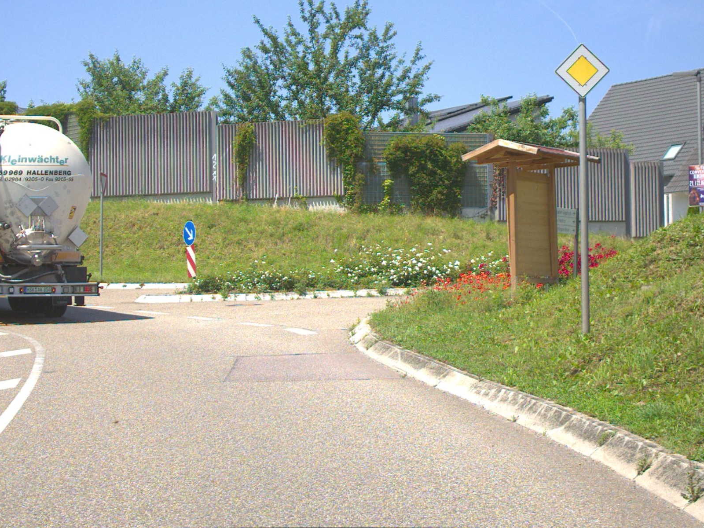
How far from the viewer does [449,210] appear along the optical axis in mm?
52287

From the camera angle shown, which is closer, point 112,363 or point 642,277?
point 112,363

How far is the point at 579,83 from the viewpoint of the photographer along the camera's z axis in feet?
51.2

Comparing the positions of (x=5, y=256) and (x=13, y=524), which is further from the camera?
(x=5, y=256)

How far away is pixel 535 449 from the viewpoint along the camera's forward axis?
1058 centimetres

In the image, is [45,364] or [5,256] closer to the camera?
[45,364]

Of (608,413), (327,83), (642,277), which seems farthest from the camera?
(327,83)

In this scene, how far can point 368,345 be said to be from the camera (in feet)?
65.1

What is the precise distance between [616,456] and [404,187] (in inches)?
1679

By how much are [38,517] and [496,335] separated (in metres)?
10.6

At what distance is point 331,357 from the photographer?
60.7ft

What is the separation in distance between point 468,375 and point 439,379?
671 mm

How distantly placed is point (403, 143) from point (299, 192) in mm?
3971

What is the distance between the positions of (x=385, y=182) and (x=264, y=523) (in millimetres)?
44501

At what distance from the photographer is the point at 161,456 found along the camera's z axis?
1042 centimetres

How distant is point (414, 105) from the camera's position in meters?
57.8

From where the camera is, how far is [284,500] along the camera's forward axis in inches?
340

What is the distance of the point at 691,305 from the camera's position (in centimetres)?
1408

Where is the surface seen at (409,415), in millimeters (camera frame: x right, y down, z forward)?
(484, 1268, 12716)

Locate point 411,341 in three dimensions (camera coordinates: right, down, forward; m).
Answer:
(0.72, 0.93, 18.18)

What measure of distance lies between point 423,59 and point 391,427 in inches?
1804

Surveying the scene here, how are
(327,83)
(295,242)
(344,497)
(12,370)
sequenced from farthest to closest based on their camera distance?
(327,83) → (295,242) → (12,370) → (344,497)

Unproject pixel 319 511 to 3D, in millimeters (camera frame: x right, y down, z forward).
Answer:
(-181, 1354, 8322)
